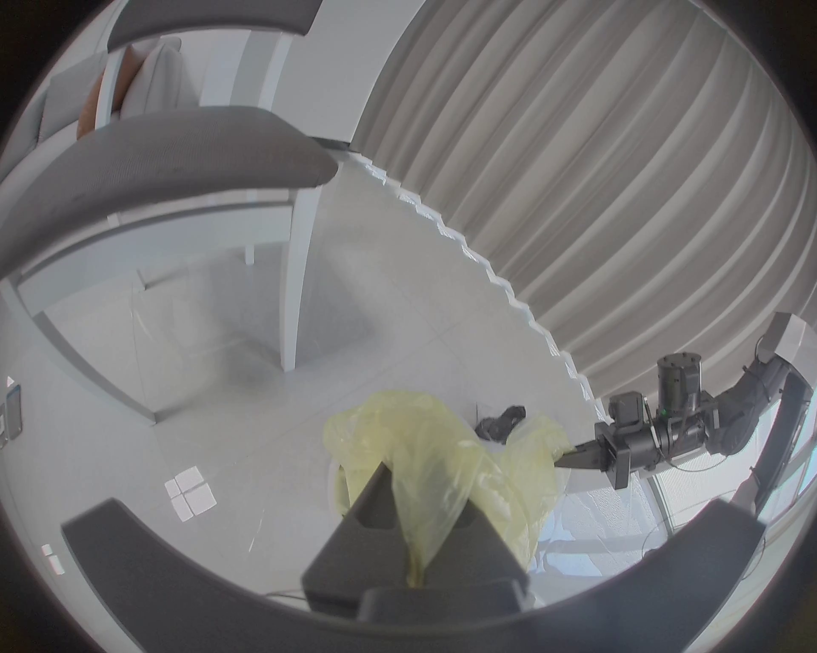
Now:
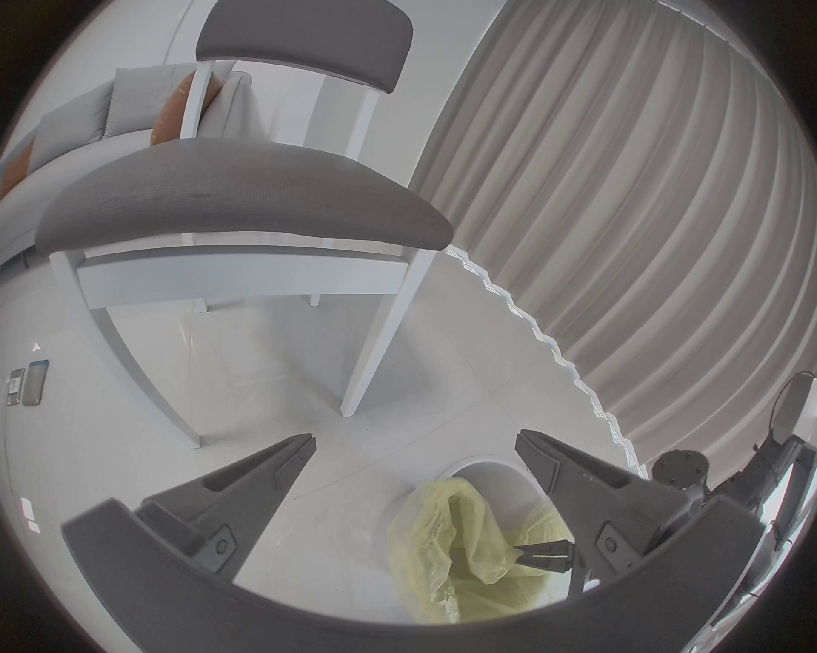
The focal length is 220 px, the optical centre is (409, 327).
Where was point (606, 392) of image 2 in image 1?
[561, 331]
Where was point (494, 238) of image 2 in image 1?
[447, 179]
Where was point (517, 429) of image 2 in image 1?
[465, 369]
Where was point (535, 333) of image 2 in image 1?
[489, 275]
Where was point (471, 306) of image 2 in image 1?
[420, 250]
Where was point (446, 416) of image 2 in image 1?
[390, 361]
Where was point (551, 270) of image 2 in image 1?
[505, 211]
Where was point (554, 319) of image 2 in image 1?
[508, 260]
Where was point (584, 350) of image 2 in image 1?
[539, 291]
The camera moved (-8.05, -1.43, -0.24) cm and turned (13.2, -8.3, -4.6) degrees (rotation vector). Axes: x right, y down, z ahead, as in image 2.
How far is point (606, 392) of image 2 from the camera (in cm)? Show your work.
Same point in image 1: (561, 331)
Lens distortion: too large to triangulate
Depth by eye: about 93.4 cm
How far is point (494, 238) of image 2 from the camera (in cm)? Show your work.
Same point in image 1: (447, 179)
Lens distortion: too large to triangulate
Depth by eye: about 137.8 cm
